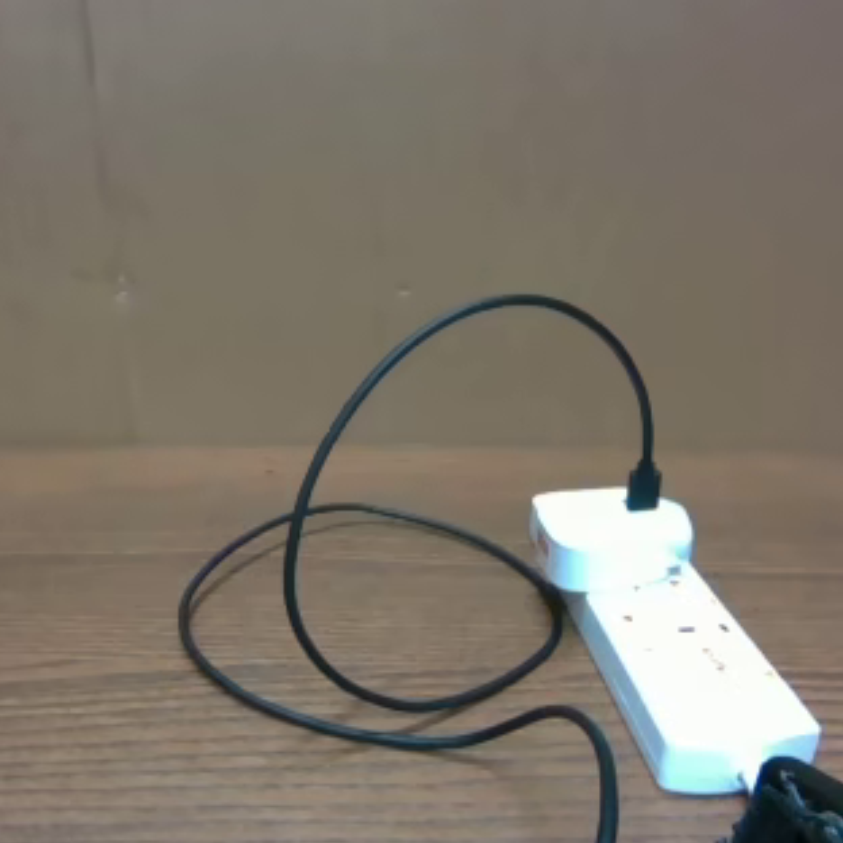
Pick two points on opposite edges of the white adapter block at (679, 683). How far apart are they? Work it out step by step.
True span ≈ 6.4 cm
Edges: (621, 713), (756, 644)
Span in pixels = √((756 − 621)² + (713 − 644)²) = 152 px
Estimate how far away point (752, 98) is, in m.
0.511
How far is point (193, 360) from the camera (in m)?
0.609
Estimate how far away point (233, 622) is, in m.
0.438
